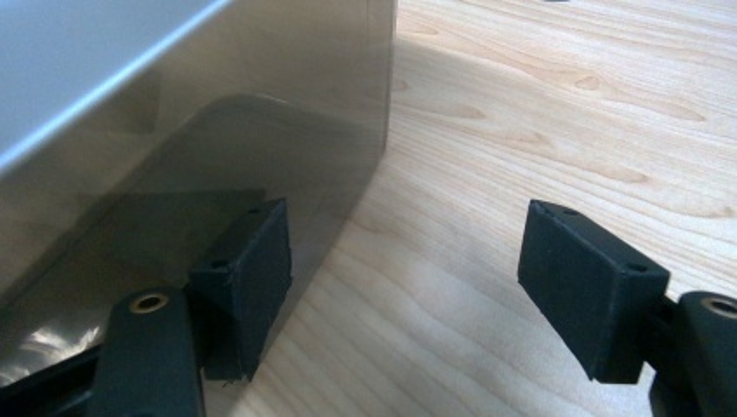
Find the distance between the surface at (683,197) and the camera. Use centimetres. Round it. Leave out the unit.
17
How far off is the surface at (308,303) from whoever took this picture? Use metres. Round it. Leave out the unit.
0.15
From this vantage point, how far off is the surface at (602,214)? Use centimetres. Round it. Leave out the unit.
17
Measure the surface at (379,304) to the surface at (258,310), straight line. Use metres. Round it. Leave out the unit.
0.08
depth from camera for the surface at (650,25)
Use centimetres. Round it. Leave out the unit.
25
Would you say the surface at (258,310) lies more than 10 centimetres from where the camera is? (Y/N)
N
